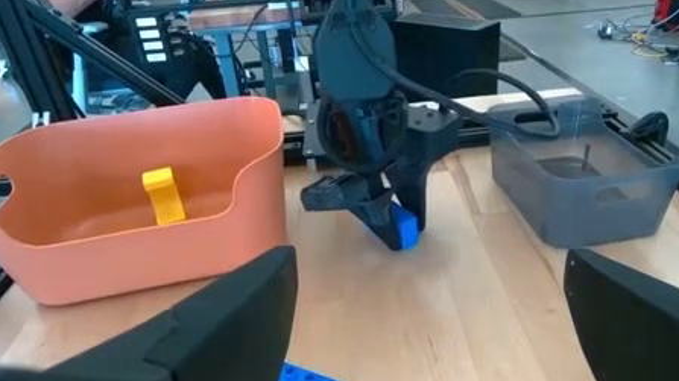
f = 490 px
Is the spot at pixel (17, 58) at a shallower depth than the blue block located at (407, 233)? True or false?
False
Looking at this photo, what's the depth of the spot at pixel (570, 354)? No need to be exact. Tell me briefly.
From the viewpoint of this photo, the spot at pixel (570, 354) is 35cm away.
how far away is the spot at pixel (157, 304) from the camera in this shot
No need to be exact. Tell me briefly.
The depth of the spot at pixel (157, 304) is 45cm.
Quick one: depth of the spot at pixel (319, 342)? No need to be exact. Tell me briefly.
Along the camera's viewing axis, the spot at pixel (319, 342) is 39cm out.
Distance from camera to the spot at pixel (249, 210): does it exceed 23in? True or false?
False
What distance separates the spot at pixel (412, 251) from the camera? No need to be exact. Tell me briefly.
The z-distance from the camera to the spot at pixel (412, 251) is 48cm.
